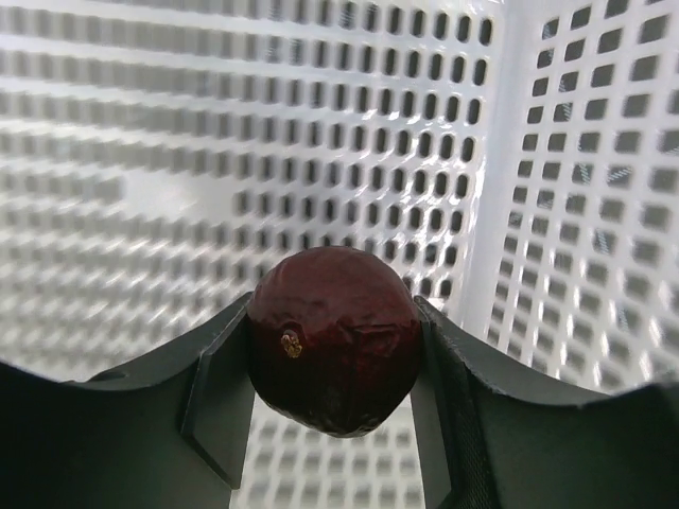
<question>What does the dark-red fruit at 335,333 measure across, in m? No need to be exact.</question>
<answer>About 0.05 meters.</answer>
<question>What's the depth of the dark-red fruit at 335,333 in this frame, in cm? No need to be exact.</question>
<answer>About 10 centimeters from the camera.</answer>
